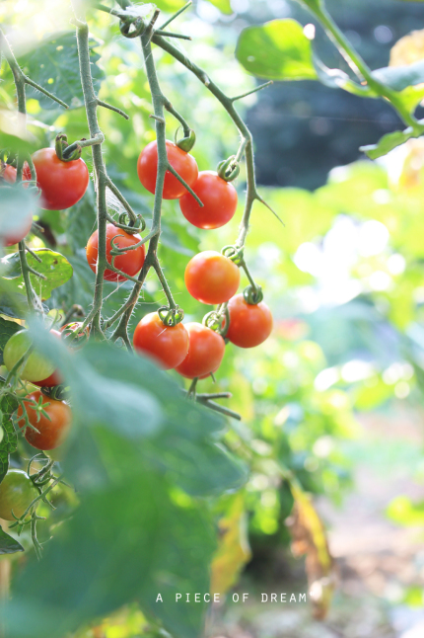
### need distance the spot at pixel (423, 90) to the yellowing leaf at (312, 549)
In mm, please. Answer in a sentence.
The straight-line distance between the spot at pixel (423, 90) and the yellowing leaf at (312, 549) is 513 mm.

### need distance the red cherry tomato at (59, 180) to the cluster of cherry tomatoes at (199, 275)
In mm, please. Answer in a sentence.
The straight-line distance between the red cherry tomato at (59, 180) and the cluster of cherry tomatoes at (199, 275) is 80 mm.

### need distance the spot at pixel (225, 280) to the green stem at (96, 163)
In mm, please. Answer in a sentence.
The straight-line distance between the spot at pixel (225, 280) and the green stem at (96, 163) is 88 mm.

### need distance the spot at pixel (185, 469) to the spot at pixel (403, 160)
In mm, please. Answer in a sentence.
The straight-line distance between the spot at pixel (185, 469) and the spot at pixel (403, 160) is 870 mm.

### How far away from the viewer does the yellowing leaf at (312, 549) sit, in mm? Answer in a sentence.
The camera is separated from the yellowing leaf at (312, 549) by 836 mm.

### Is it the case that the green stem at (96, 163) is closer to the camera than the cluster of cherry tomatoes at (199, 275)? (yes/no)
Yes.

